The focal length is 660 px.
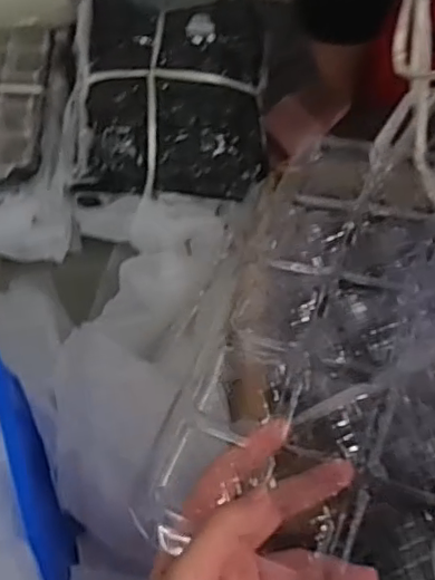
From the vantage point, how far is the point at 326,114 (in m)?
1.190

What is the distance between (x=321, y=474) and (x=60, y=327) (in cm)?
80.1

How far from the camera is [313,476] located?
13.55 inches

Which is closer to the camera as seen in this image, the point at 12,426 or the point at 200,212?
the point at 12,426

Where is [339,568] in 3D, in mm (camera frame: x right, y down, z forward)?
(57, 130, 316)

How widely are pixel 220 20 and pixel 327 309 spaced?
0.806m

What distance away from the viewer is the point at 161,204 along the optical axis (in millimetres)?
1038

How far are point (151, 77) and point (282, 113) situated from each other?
0.956ft

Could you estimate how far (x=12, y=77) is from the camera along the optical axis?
1.028m

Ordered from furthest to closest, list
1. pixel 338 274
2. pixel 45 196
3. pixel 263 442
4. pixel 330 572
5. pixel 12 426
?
pixel 45 196 > pixel 12 426 > pixel 338 274 > pixel 263 442 > pixel 330 572

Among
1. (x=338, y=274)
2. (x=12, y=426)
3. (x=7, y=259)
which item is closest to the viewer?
(x=338, y=274)

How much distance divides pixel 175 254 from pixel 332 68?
445mm

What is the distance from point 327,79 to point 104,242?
19.29 inches

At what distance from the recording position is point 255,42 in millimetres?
1072

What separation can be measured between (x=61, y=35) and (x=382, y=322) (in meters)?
0.948

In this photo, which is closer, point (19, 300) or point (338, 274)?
point (338, 274)

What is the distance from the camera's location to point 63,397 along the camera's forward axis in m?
0.959

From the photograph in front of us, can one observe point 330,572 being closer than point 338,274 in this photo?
Yes

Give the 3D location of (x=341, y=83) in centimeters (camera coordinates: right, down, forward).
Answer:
(22.1, -36.9, 116.7)

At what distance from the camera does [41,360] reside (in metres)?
1.038

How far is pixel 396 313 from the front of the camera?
37.9 cm

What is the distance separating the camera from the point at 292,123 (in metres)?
1.202

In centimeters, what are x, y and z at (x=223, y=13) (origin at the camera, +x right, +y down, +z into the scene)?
(1.0, -45.1, 106.1)
